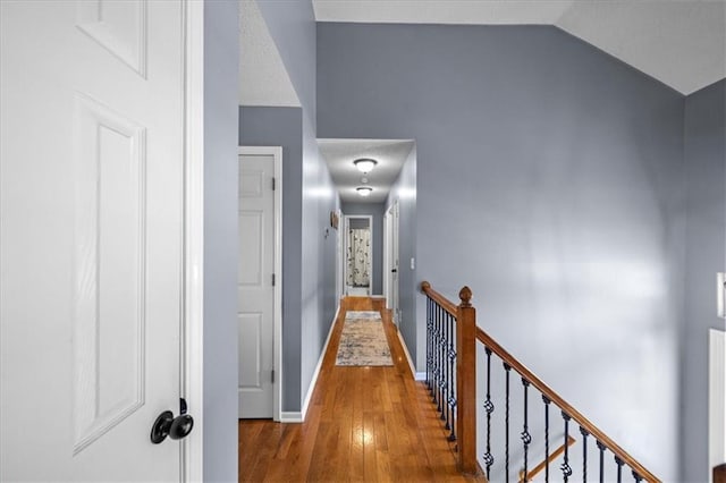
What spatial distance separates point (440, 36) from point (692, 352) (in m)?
4.01

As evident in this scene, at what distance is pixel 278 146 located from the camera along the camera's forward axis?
2766 mm

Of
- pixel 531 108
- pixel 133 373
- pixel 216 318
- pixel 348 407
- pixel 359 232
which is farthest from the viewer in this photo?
pixel 359 232

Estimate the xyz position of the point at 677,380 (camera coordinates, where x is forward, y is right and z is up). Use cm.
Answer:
(378, 318, -141)

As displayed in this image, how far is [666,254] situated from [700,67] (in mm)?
1771

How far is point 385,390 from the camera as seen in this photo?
3.30m

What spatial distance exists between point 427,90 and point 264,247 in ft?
7.58

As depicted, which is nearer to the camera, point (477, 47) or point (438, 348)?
point (438, 348)

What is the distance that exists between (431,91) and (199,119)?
3.25 m

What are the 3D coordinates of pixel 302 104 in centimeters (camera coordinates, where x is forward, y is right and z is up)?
(279, -45, 102)

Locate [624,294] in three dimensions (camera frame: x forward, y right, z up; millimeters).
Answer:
(3770, 2641, -533)

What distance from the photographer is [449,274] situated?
3.72 metres

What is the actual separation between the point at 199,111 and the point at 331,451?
7.15 ft

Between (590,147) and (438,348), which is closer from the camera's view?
(438,348)

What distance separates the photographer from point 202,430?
962 mm

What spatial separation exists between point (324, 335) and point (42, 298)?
13.6ft

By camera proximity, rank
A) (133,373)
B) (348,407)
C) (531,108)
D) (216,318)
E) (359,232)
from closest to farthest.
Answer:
1. (133,373)
2. (216,318)
3. (348,407)
4. (531,108)
5. (359,232)

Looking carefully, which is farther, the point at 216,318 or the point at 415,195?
the point at 415,195

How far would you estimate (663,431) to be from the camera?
3.76m

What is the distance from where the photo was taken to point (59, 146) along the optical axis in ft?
1.88

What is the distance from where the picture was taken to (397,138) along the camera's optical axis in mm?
3754

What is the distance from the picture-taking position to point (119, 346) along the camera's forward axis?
0.71m

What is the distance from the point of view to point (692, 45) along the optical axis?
10.8ft
